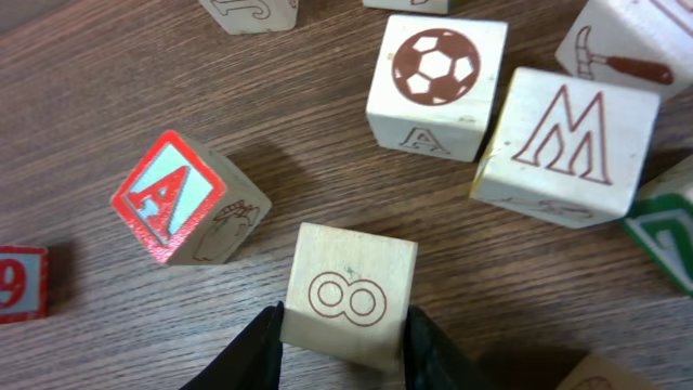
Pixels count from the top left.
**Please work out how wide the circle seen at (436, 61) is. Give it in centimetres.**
2.2 cm

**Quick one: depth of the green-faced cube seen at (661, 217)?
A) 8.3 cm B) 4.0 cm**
A

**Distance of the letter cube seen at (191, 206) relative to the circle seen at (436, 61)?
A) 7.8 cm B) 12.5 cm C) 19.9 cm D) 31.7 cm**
A

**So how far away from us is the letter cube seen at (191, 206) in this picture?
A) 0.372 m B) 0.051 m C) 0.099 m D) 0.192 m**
C

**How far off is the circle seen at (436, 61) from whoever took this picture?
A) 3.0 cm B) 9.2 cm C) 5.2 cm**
B

